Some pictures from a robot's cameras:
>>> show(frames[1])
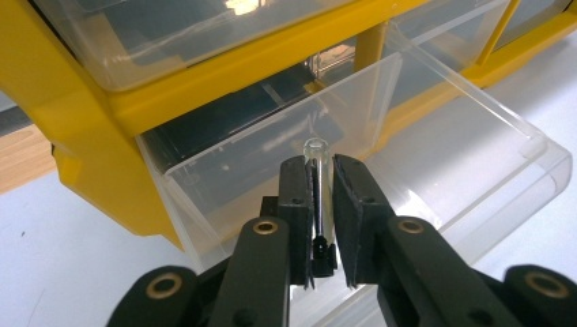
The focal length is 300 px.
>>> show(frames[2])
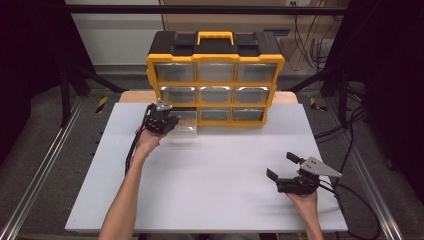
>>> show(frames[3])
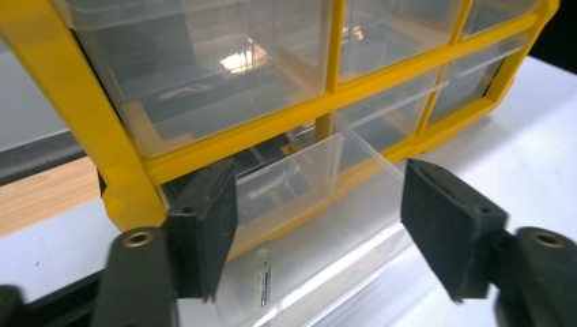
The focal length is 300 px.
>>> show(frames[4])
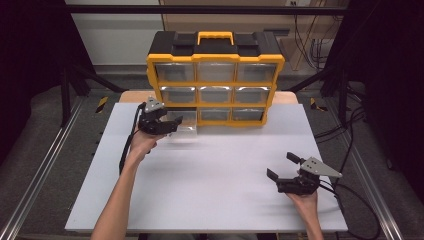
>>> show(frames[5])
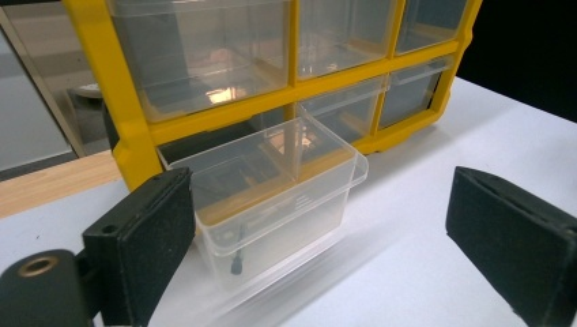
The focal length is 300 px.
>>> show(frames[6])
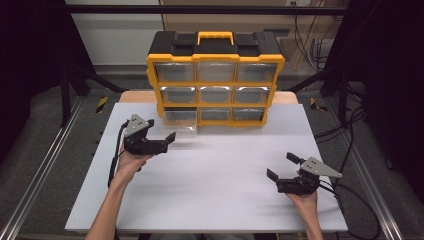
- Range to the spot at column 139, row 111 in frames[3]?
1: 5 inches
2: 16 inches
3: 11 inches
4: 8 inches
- 1
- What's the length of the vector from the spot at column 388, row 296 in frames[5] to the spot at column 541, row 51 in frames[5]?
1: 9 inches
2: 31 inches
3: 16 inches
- 2
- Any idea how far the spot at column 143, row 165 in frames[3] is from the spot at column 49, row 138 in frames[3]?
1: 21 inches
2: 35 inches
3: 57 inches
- 3
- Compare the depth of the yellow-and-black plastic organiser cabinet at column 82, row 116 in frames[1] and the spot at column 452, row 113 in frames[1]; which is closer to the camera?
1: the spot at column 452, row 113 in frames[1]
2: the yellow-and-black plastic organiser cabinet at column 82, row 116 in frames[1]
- 2
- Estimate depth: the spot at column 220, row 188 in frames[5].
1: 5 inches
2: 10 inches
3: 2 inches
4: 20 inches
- 2
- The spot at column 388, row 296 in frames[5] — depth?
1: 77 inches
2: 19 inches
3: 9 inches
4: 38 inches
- 3
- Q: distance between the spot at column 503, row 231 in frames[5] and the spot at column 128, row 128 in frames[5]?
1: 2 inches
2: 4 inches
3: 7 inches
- 3
